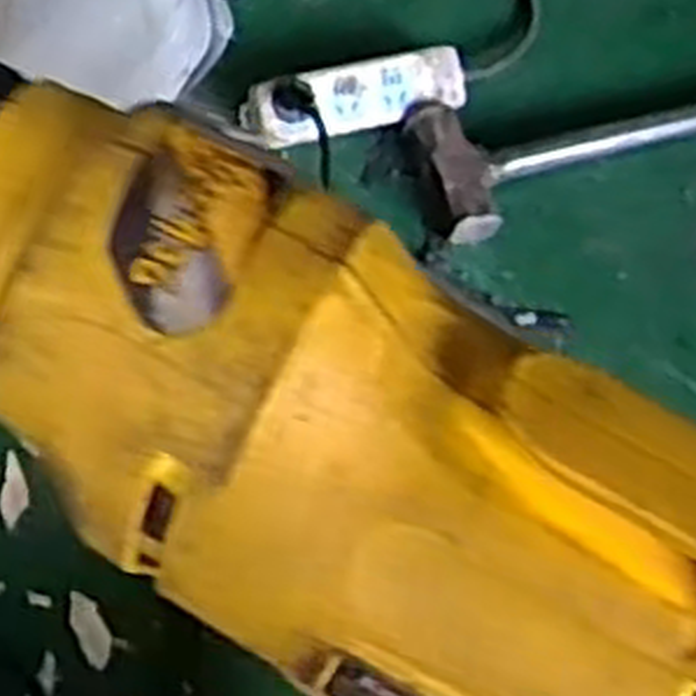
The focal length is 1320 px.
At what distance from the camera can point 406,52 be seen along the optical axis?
1090mm

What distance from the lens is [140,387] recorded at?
0.193m

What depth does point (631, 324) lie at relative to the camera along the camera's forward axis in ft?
3.633

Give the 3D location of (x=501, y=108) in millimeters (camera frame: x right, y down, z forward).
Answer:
(128, -201, 1109)

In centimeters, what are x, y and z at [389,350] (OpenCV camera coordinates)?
(0.6, 0.0, 19.8)

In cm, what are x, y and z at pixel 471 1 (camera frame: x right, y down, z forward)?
(10.8, -30.0, 113.6)

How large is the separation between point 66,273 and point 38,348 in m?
0.013

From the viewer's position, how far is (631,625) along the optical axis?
19.3cm

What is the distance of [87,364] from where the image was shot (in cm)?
19.5

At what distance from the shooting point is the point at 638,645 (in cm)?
19.3

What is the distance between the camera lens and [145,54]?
739mm

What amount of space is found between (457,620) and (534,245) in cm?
91.6

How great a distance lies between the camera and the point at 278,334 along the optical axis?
0.189m

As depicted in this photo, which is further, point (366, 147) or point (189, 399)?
point (366, 147)

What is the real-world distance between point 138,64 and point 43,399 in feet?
1.853

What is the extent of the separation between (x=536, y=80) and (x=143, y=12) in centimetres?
49.9

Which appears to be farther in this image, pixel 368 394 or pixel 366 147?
pixel 366 147

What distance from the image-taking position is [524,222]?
3.606ft

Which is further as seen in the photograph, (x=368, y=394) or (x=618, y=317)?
(x=618, y=317)

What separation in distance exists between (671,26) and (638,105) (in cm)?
12.1

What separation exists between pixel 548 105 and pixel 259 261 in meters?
0.963
